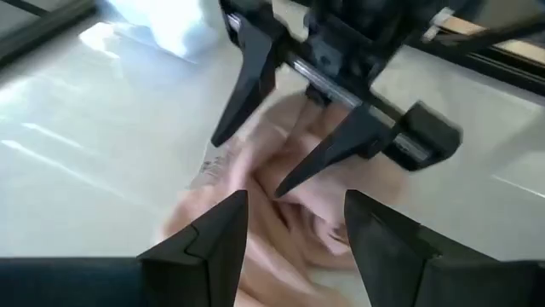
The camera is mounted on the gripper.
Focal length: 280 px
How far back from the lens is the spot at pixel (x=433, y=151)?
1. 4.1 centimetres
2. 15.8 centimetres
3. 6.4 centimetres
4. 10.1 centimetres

2

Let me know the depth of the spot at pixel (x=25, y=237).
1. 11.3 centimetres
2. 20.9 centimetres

2

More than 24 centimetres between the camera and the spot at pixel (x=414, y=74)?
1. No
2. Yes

2

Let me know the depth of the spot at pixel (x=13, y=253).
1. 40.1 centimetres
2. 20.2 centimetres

2

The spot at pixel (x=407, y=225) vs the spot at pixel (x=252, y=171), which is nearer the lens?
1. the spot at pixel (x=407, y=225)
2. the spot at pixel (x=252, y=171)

1

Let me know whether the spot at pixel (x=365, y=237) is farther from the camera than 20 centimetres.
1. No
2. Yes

1

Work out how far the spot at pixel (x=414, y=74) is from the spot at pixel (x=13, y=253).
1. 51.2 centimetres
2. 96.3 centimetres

1

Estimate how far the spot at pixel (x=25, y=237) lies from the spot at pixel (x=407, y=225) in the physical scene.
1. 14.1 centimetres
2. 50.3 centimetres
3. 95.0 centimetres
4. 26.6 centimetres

4

